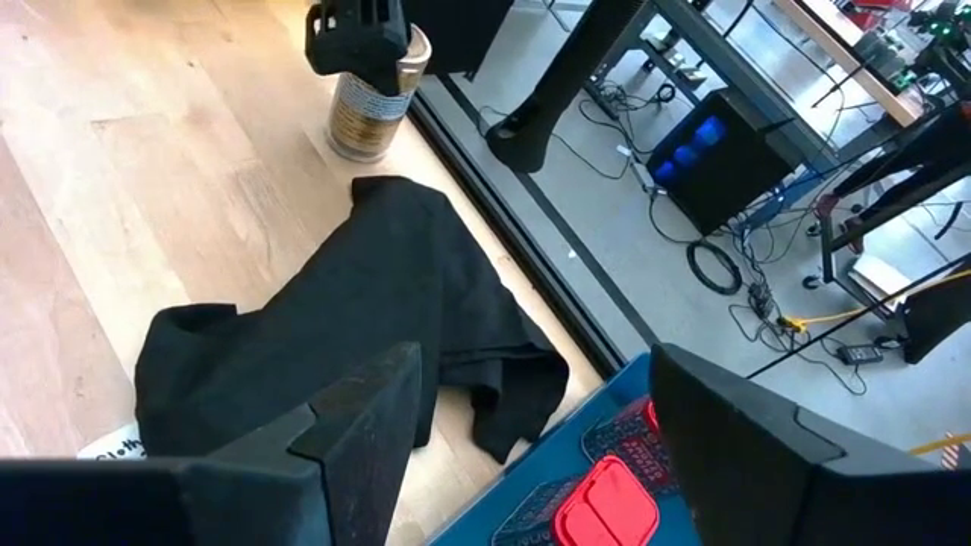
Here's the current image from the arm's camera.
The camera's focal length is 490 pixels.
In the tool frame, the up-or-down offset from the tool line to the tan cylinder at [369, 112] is forty millimetres up.
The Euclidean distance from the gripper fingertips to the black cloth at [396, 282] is two hundred forty-two millimetres.
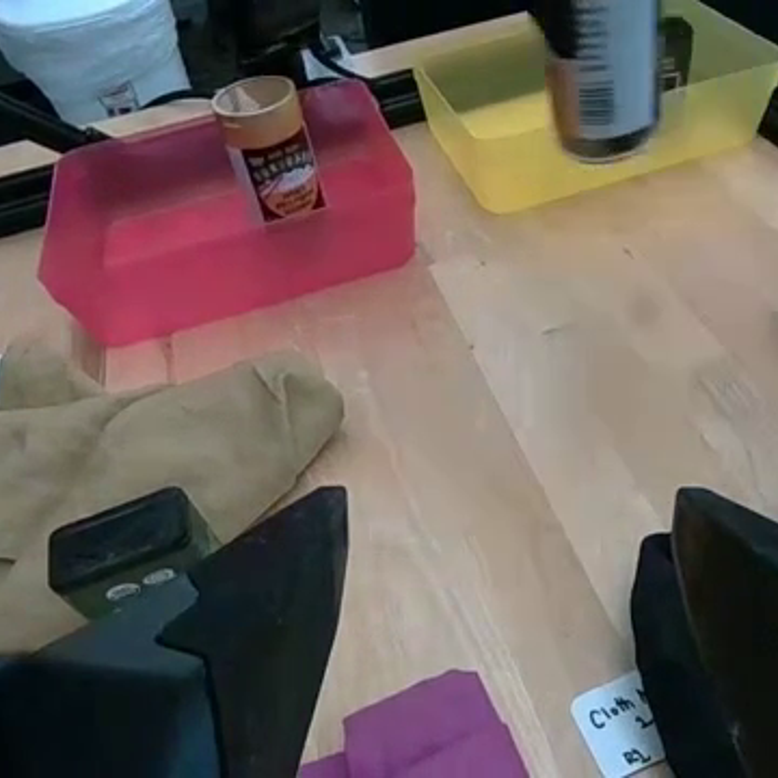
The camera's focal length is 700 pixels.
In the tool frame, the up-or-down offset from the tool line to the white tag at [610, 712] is one hundred seventy-two millimetres down.
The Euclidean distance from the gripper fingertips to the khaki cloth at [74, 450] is three hundred fifty-seven millimetres.
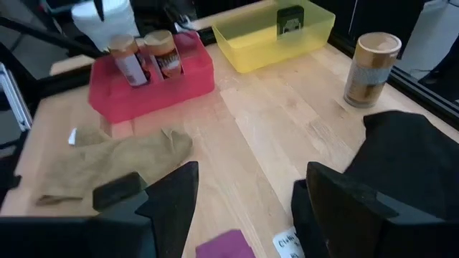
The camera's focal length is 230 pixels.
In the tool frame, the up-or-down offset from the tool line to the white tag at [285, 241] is one hundred seventy-four millimetres down.
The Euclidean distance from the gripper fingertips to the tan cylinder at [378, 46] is three hundred fifty-one millimetres.
